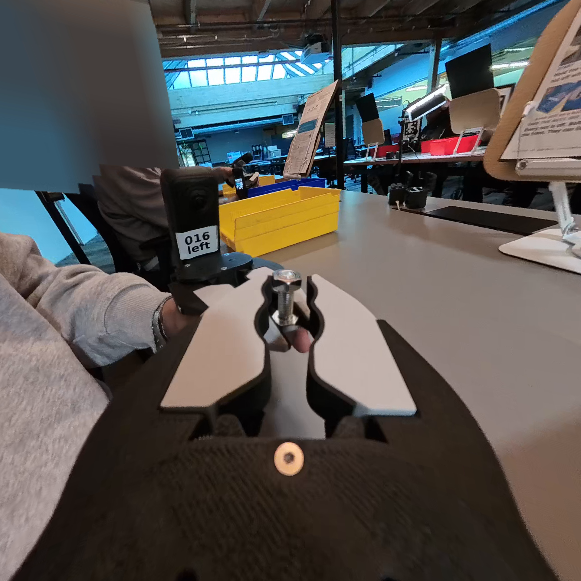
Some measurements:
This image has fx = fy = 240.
[request] Give me the depth of point (569, 264).
(a) 194 mm (b) 1197 mm (c) 652 mm (d) 355 mm
[reply] (d) 355 mm
[request] Which would the camera see as farther away: point (162, 248) or point (475, 154)?
(a) point (475, 154) (b) point (162, 248)
[reply] (a) point (475, 154)
[request] Which is at a greater distance from the camera, point (505, 413) or point (27, 306)?
(a) point (505, 413) (b) point (27, 306)
[reply] (b) point (27, 306)
[request] Tell me how far into the scene point (578, 553) sits, measured from the camera.
(a) 219 mm (b) 129 mm (c) 371 mm
[reply] (b) 129 mm
[request] How far apart, point to point, are point (578, 553) and point (505, 413)?
(a) 80 mm (b) 361 mm (c) 170 mm (d) 764 mm
[reply] (a) 80 mm
